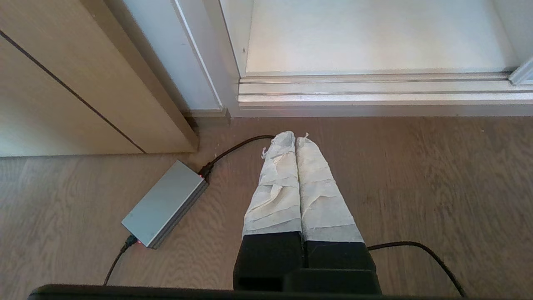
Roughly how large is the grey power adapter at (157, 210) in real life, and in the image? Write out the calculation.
Actual size ≈ 20.5 cm
Edge pixels: (136, 237), (192, 170)
Size in pixels = √((192 - 136)² + (237 - 170)²) = 87 px
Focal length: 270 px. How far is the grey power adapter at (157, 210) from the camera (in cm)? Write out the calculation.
Distance = focal length × actual size / size in pixels = 270 × 20.5 / 87 = 63.6 cm
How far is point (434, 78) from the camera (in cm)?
75.9
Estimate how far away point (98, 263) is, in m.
0.69
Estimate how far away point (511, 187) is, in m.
0.69
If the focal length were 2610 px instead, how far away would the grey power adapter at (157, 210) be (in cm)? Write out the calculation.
Distance = focal length × actual size / size in pixels = 2610 × 20.5 / 87 = 615.0 cm
